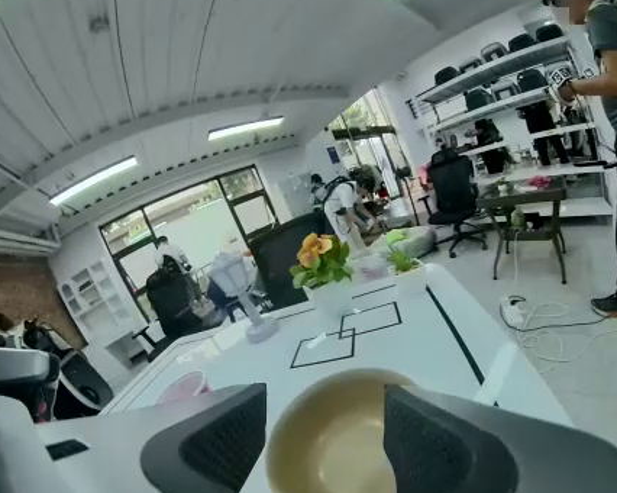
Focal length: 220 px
Question: Between the spot at (291,226) and the tan bowl @ (325,467), how far is it (cm)?
Answer: 108.7 centimetres

Question: What's the z-distance of the tan bowl @ (325,467) from the camera (cm)?
Answer: 12.5 centimetres

Question: Check: the spot at (158,369) nearer than 21 centimetres to camera? Write 1 for yes and 0 for no.
Answer: 0

Question: Is the spot at (425,425) nearer the camera than the spot at (241,151), or is it the reverse?
Answer: The spot at (425,425)

Question: which one is more distant the spot at (291,226) or the spot at (233,292)
Answer: The spot at (291,226)

Question: If I'm looking through this camera, how far away is the spot at (465,121) (cm)?
Answer: 218.4 centimetres

